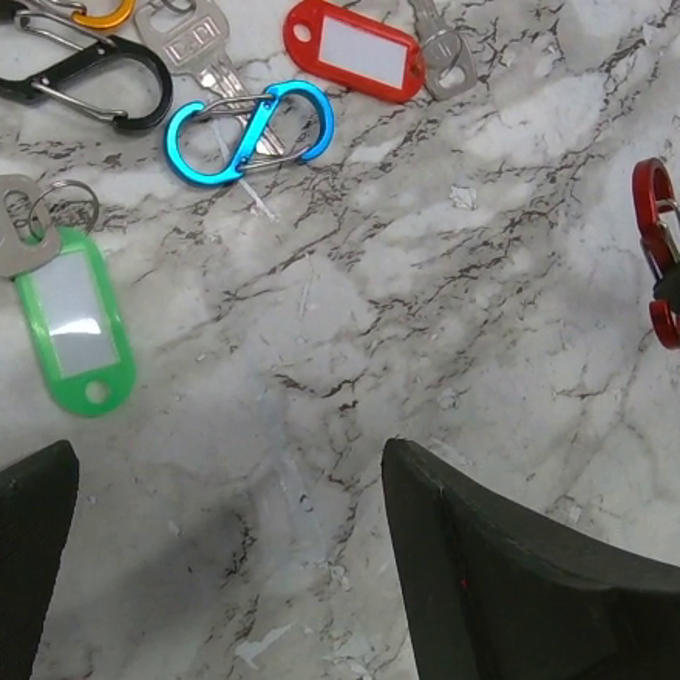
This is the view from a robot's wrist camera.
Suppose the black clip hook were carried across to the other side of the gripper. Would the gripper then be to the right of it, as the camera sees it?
No.
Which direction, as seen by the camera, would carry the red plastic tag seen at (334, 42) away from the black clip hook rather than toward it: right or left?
Right.
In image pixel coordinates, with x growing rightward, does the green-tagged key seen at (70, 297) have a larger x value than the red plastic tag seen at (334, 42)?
No.
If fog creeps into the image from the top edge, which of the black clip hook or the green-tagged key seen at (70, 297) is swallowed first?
The black clip hook.
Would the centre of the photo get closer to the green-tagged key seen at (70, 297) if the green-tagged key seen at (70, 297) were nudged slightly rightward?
Yes.
